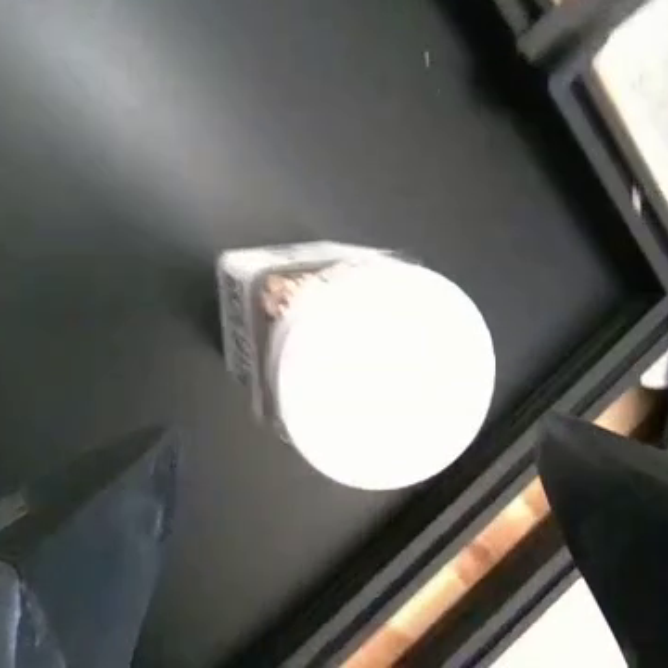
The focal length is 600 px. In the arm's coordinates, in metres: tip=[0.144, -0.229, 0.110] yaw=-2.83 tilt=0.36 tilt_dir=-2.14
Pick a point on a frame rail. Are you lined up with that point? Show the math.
Frame rail: at (600, 401)
Spot straight below the gripper: (357, 427)
Error right in the picture ≈ 0.137 m
Error up in the picture ≈ -0.024 m (measured parallel to the ground, though from here the point appears above the landing spot)
Picture right, in the arm's axes = (cos(yaw), sin(yaw)) = (cos(-2.83), sin(-2.83)) = (-0.952, -0.307)
Picture up, in the arm's axes = (-sin(yaw), cos(yaw)) = (0.307, -0.952)
Move = error right × picture right + error up × picture up = 0.137 × (-0.952, -0.307) + (-0.024) × (0.307, -0.952) = (-0.138, -0.019) m
Target = tip + move = (0.144, -0.229) + (-0.138, -0.019) = (0.006, -0.248) m
Length of the move = √((-0.138)² + (-0.019)²) = 0.139 m
Lined up (within 0.02 m)? 0.139 ≥ 0.02, so no
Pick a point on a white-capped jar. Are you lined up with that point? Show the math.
White-capped jar: at (379, 379)
Spot straight below the gripper: (357, 427)
Error right in the picture ≈ 0.004 m
Error up in the picture ≈ 0.009 m
Picture right, in the arm's axes = (cos(yaw), sin(yaw)) = (cos(-2.83), sin(-2.83)) = (-0.952, -0.307)
Picture up, in the arm's axes = (-sin(yaw), cos(yaw)) = (0.307, -0.952)
Move = error right × picture right + error up × picture up = 0.004 × (-0.952, -0.307) + 0.009 × (0.307, -0.952) = (-0.001, -0.010) m
Target = tip + move = (0.144, -0.229) + (-0.001, -0.010) = (0.143, -0.239) m
Length of the move = √((-0.001)² + (-0.010)²) = 0.010 m
Lined up (within 0.02 m)? 0.010 < 0.02, so yes
